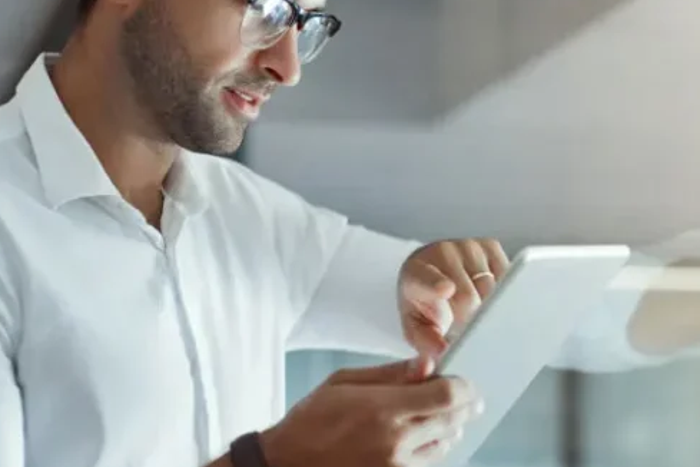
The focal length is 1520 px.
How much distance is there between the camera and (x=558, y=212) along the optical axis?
5.86 feet

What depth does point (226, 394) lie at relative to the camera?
1532 millimetres

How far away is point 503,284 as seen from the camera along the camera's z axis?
1186 millimetres

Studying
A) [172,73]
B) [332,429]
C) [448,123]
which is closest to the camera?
[332,429]

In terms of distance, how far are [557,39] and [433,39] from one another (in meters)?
0.17

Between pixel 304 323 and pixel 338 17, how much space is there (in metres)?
0.34

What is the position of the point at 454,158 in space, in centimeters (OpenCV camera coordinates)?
(12, -9, 174)

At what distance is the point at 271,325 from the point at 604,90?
20.4 inches

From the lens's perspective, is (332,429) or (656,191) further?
(656,191)

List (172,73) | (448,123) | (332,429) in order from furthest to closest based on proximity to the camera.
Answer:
(448,123), (172,73), (332,429)

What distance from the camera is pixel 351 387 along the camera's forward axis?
1167 millimetres

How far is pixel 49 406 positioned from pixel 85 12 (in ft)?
1.28

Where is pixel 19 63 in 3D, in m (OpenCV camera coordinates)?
(-0.34, -0.18, 1.61)

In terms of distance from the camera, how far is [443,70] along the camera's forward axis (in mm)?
1744

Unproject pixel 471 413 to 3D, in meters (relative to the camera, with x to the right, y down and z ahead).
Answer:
(0.10, 0.15, 1.24)

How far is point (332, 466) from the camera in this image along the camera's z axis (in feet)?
3.75

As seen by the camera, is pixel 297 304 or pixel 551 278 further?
pixel 297 304

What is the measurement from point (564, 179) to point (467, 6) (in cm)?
24

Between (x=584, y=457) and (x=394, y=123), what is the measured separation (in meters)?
0.46

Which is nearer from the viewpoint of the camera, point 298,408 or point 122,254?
point 298,408

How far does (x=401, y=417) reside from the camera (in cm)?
114

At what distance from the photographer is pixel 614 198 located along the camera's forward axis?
5.95 feet

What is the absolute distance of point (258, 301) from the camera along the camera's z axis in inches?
62.7
